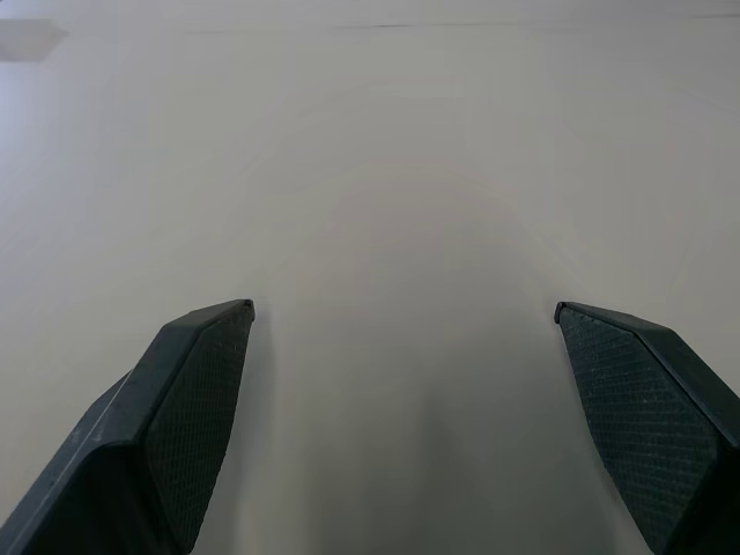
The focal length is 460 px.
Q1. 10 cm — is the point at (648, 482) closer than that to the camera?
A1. Yes.

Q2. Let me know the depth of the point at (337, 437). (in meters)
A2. Approximately 0.094 m.

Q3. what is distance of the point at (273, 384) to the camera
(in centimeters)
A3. Approximately 10.2 cm.

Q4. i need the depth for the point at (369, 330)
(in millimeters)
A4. Approximately 111 mm.

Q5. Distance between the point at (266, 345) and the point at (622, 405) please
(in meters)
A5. Approximately 0.074 m.

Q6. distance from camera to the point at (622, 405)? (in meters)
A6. Approximately 0.074 m.

